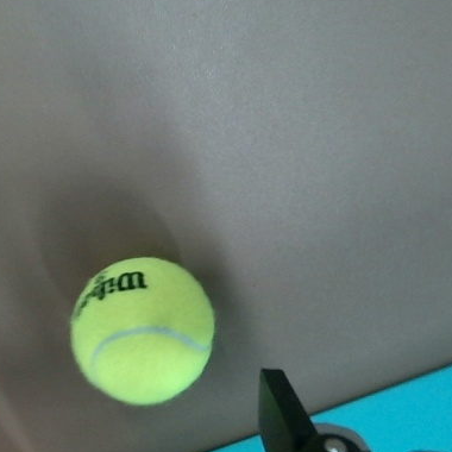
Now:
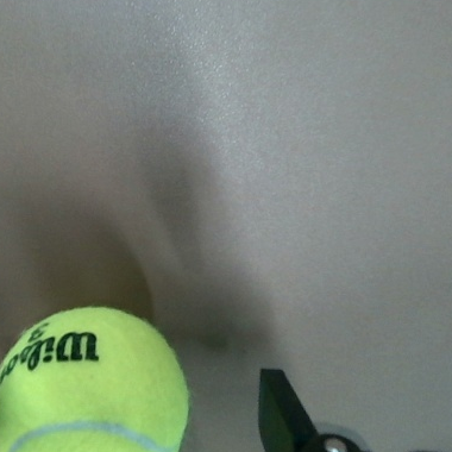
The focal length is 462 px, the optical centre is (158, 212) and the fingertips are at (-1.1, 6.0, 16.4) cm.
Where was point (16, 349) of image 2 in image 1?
[86, 290]
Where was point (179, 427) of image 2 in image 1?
[209, 332]
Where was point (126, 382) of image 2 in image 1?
[167, 301]
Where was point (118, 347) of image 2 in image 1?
[159, 279]
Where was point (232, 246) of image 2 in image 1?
[236, 205]
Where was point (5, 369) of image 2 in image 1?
[81, 304]
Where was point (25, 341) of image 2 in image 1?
[92, 284]
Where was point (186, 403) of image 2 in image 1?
[212, 317]
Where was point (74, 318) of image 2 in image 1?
[125, 264]
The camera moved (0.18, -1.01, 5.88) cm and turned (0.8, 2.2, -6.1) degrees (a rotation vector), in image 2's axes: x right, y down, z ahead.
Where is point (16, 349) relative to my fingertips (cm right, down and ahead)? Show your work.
Match in image 1: (86, 290)
Lens distortion: small
Corrected for the turn = (86, 290) rotated by (-0.8, -2.2, 6.1) degrees = (59, 288)
Shift in y = 288 - 349 = -61 px
Pixels from centre = 288 - 212 = 76 px
Depth = (focal length * move down - pixels from centre * move ahead) / shift = (462 * (-1.01) - 76 * 5.88) / (-61) = (-466.62 - 446.88) / (-61) = -913.5 / (-61) = 15.0 cm
Right of the camera = (x - centre x) * depth / focal length = (16 - 158) * 15.0 / 462 = -4.6 cm
Down from the camera = (y - centre y) * depth / focal length = (349 - 212) * 15.0 / 462 = 4.4 cm
From the fingertips = (right, down, depth) - fingertips = (-4.6, 4.4, 15.0) - (-1.1, 6.0, 16.4) = (-3.5, -1.6, -1.4) cm
Between the fingers? maybe
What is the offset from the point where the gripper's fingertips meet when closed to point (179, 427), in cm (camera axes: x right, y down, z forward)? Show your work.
Match in image 1: (209, 332)
Lens distortion: small
Corrected for the turn = (209, 332) rotated by (-0.8, -2.2, 6.1) degrees = (178, 342)
Shift in y = 342 - 427 = -85 px
Pixels from centre = 342 - 212 = 130 px
Depth = (focal length * move down - pixels from centre * move ahead) / shift = (462 * (-1.01) - 130 * 5.88) / (-85) = (-466.62 - 764.4) / (-85) = -1231.02 / (-85) = 14.5 cm
Right of the camera = (x - centre x) * depth / focal length = (179 - 158) * 14.5 / 462 = 0.7 cm
Down from the camera = (y - centre y) * depth / focal length = (427 - 212) * 14.5 / 462 = 6.7 cm
From the fingertips = (right, down, depth) - fingertips = (0.7, 6.7, 14.5) - (-1.1, 6.0, 16.4) = (1.8, 0.7, -1.9) cm
Between the fingers? yes
